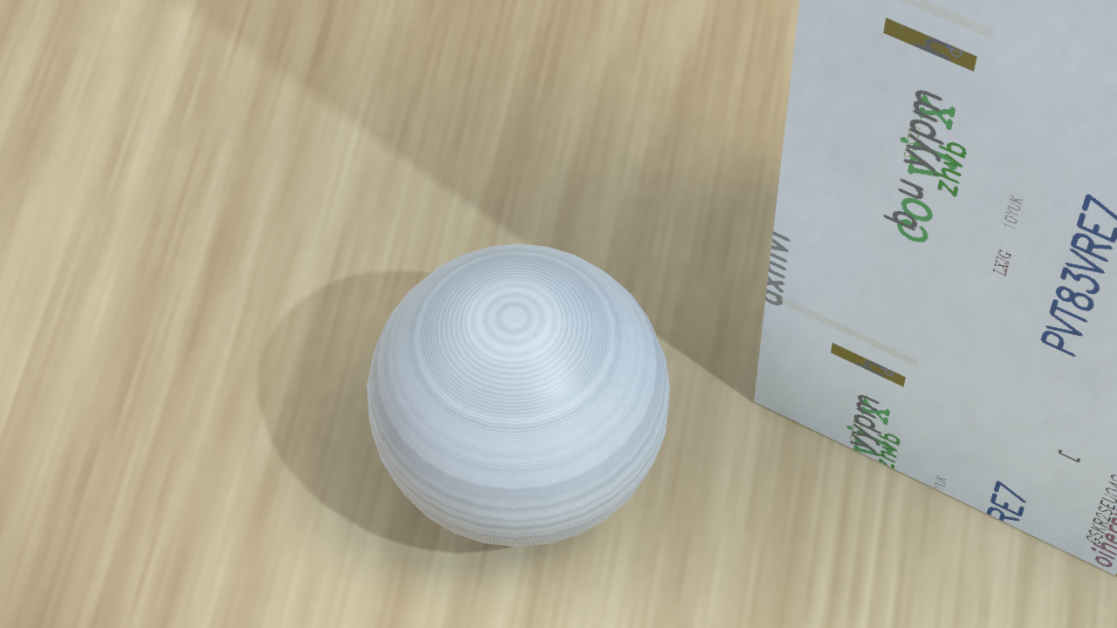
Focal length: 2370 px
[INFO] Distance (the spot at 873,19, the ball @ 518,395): 0.098 m
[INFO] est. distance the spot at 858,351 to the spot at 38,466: 0.164 m
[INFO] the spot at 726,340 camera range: 0.483 m
